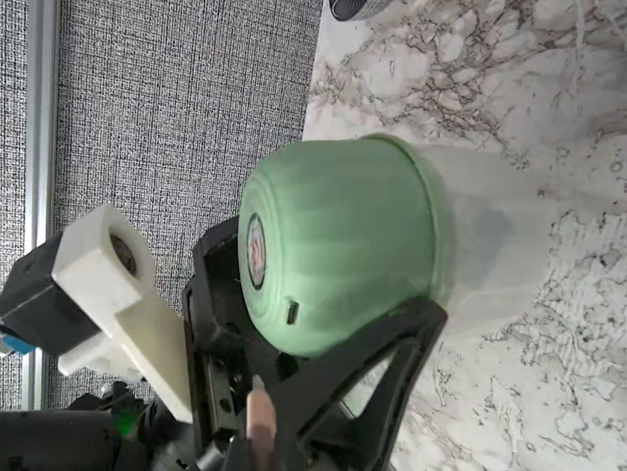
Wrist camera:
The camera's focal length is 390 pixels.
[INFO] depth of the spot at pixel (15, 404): 59.2 cm
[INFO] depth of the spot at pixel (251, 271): 15.7 cm
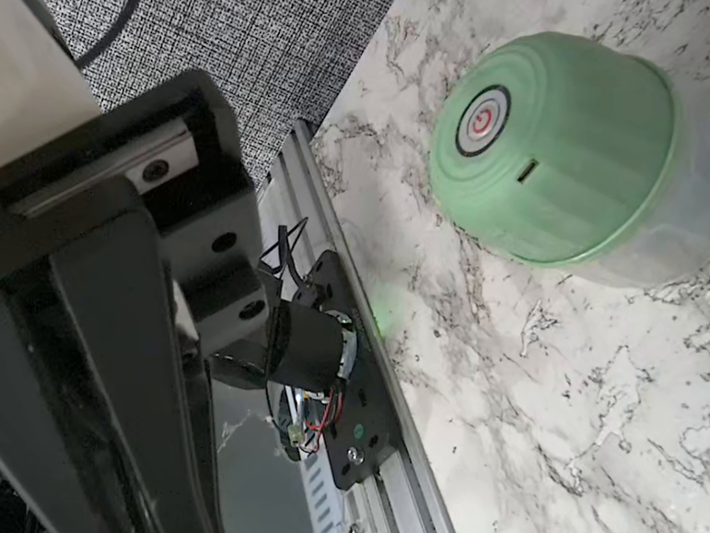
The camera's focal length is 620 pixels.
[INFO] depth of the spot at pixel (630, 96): 28.7 cm
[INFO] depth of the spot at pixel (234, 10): 67.0 cm
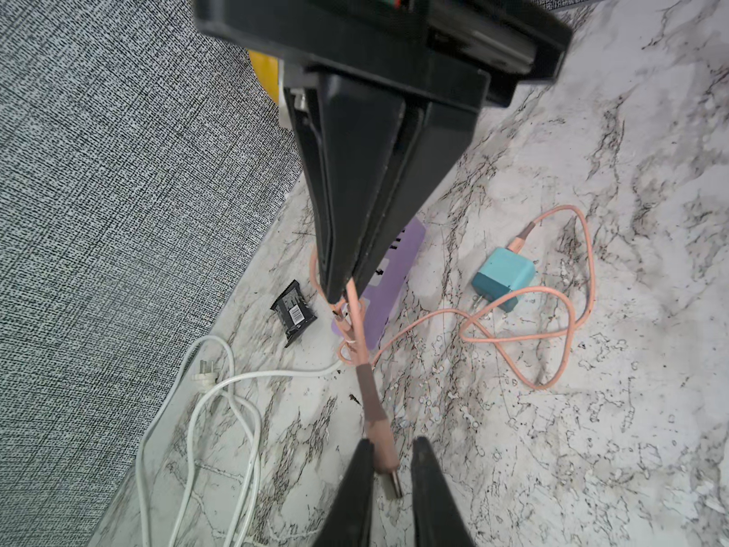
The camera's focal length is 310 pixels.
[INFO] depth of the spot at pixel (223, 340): 49.8 cm
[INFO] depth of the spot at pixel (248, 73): 54.2 cm
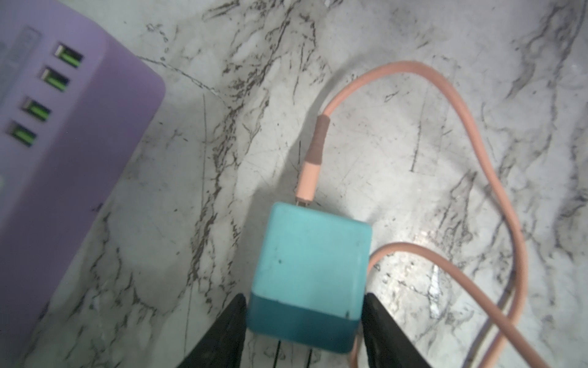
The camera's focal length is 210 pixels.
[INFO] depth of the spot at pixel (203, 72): 10.2 cm
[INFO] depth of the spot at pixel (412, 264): 9.6 cm
